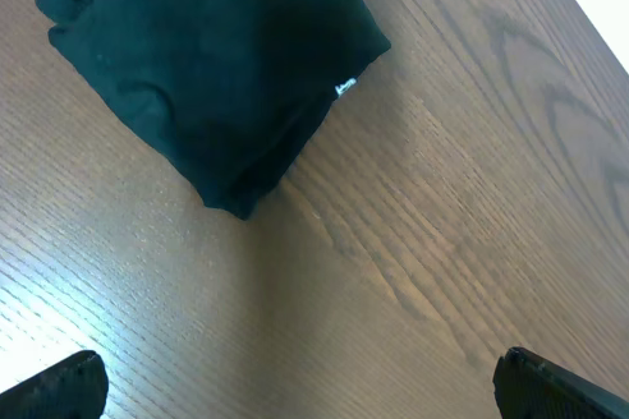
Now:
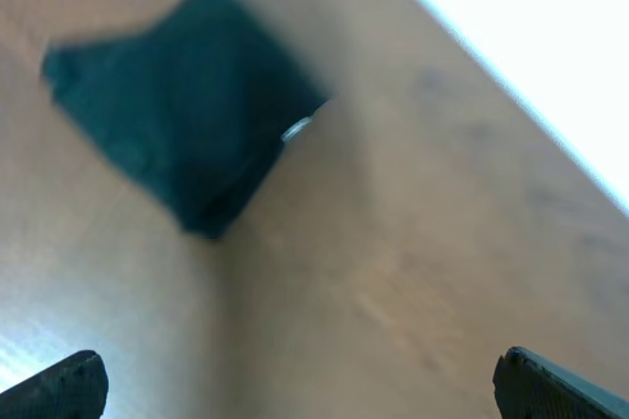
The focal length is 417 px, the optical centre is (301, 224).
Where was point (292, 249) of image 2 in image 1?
[330, 229]
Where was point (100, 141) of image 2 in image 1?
[109, 93]
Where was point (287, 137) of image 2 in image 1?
[332, 94]
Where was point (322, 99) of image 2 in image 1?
[379, 49]
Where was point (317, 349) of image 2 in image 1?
[352, 342]
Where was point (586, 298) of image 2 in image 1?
out of view
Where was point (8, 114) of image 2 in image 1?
out of view
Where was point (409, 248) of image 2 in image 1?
[463, 231]
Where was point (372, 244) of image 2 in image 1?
[421, 226]
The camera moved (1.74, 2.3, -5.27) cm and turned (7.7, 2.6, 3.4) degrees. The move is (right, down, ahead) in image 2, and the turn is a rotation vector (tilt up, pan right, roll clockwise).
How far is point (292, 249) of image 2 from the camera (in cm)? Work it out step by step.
Match in image 1: (330, 229)
Lens distortion: small
With the camera's turn undone = (330, 229) rotated by (-7.7, -2.6, -3.4) degrees = (313, 284)
Shift in y = 284 - 249 = 35 px
Pixels from centre = 284 - 224 = 60 px
Depth = (focal length × move down - pixels from centre × move ahead) / shift = (417 × 2.3 - 60 × (-5.27)) / 35 = (959.1 - (-316.2)) / 35 = 1275.3 / 35 = 36.4 cm
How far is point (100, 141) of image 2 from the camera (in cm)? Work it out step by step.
Match in image 1: (109, 93)
Lens distortion: small
With the camera's turn undone = (109, 93) rotated by (-7.7, -2.6, -3.4) degrees = (86, 162)
Shift in y = 162 - 141 = 21 px
Pixels from centre = 162 - 224 = -62 px
Depth = (focal length × move down - pixels from centre × move ahead) / shift = (417 × 2.3 - (-62) × (-5.27)) / 21 = (959.1 - 326.74) / 21 = 632.36 / 21 = 30.1 cm
